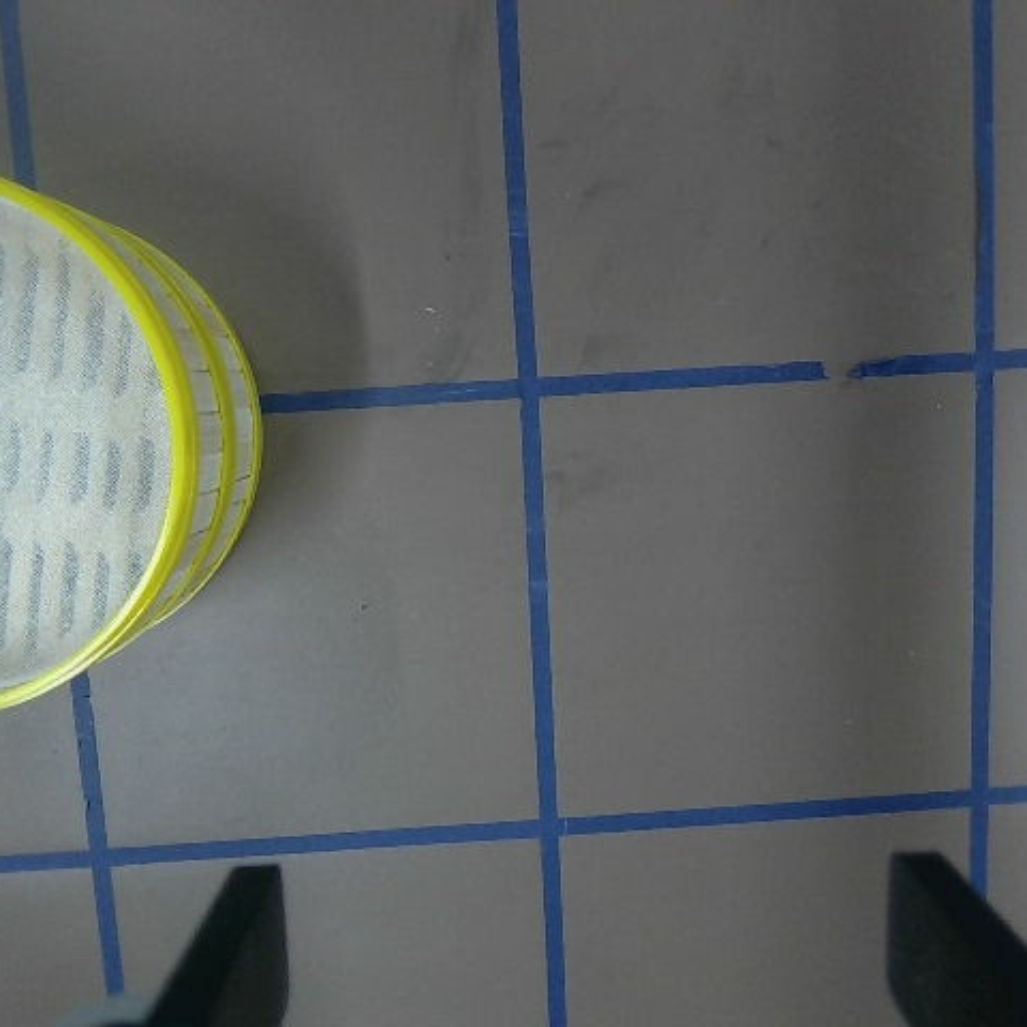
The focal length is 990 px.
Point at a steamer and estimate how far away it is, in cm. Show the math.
Location: (9, 428)
Edges: (39, 193), (39, 696)
Size in the image = 696 - 193 = 503 px
Actual size: about 19.6 cm
Depth = focal length * actual size / size in the image = 990 * 19.6 / 503 = 38.6 cm
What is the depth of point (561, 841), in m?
0.539
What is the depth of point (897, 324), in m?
0.506
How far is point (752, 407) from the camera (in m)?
0.510
